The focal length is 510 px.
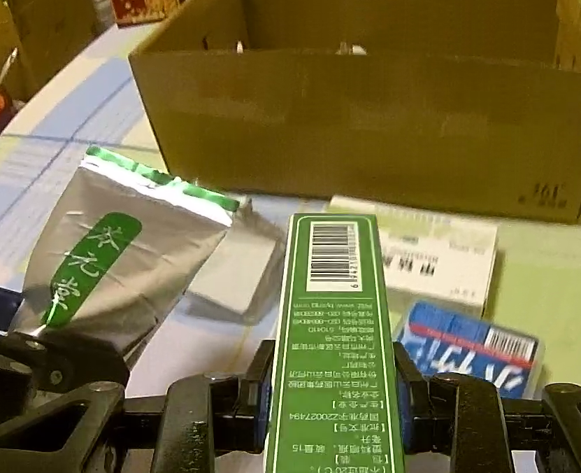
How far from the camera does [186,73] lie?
348mm

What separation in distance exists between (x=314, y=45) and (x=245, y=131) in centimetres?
21.0

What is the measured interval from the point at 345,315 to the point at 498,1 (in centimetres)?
43.3

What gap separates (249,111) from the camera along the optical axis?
35.6 cm

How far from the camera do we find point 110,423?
8.1cm

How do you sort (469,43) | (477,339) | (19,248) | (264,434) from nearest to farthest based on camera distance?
(264,434) < (477,339) < (19,248) < (469,43)

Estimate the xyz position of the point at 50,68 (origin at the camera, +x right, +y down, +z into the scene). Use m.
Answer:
(-0.649, -0.441, 1.251)

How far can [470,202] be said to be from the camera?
362mm

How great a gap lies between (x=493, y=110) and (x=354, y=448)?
266 millimetres

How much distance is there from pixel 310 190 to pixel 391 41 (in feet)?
0.692

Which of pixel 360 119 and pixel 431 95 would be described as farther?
pixel 360 119

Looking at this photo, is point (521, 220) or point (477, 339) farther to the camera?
point (521, 220)

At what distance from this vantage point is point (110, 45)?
2.232 ft

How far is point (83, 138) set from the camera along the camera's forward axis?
0.522 m

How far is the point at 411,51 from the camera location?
502 mm

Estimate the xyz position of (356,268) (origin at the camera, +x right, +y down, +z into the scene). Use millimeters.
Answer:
(17, 8, 130)

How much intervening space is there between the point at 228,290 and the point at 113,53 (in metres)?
0.478

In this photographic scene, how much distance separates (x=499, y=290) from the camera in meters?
0.321

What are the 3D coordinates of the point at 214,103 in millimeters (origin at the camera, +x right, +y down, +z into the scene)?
(-55, -93, 360)

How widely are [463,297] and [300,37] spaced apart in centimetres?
34.9

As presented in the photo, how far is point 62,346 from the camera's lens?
170 millimetres

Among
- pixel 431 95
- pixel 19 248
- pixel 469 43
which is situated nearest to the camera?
pixel 431 95

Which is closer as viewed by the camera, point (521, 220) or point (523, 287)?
point (523, 287)
